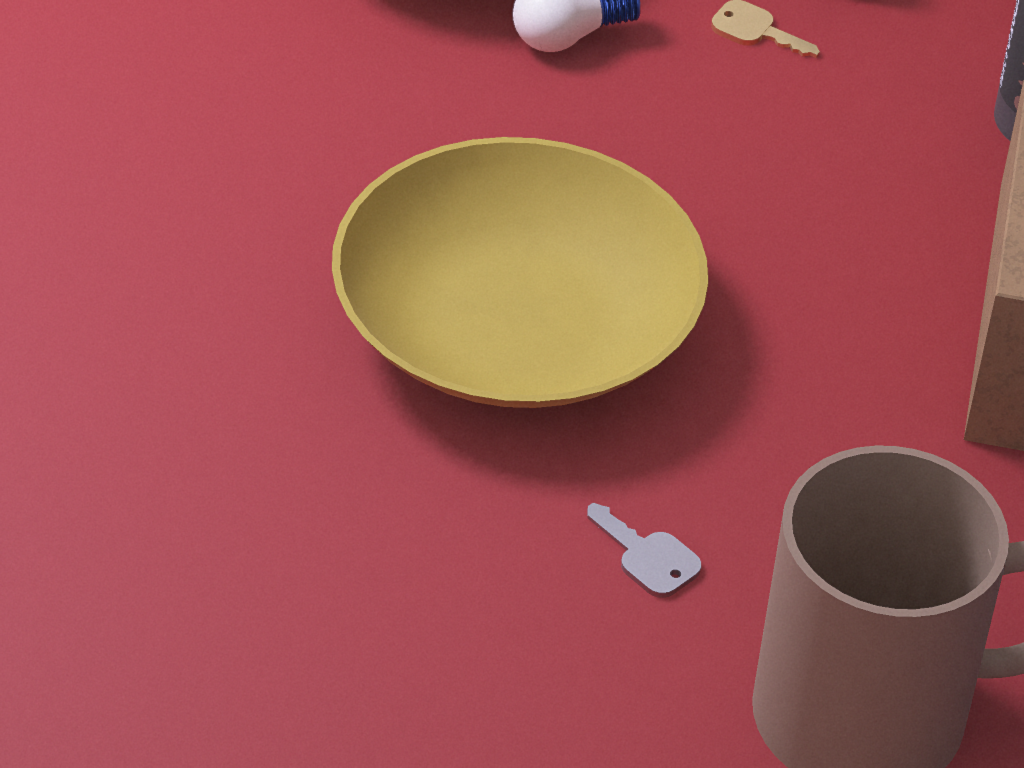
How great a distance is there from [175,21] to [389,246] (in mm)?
169

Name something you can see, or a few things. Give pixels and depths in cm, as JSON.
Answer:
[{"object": "key", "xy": [649, 555], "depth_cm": 117.1}]

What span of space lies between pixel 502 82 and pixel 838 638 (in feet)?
1.210

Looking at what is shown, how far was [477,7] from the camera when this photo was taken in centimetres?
137.5

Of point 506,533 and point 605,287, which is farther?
point 605,287

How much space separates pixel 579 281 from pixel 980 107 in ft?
0.654

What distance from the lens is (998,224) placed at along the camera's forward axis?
4.147 ft

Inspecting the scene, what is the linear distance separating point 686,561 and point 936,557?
0.099 metres

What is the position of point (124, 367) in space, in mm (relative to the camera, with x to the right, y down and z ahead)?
(-142, -6, 1224)

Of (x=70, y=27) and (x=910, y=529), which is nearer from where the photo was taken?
(x=910, y=529)

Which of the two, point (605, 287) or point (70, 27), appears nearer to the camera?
point (605, 287)

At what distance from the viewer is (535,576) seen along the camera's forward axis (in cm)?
116.5

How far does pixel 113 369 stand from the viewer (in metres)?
1.223

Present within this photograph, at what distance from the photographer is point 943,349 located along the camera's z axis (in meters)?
1.252

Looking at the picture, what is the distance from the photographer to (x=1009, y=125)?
133.1cm

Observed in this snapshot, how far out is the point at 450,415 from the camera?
1216 mm

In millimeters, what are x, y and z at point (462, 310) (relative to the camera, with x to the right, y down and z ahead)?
(-19, -28, 1248)

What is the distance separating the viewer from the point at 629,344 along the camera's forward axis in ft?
4.051
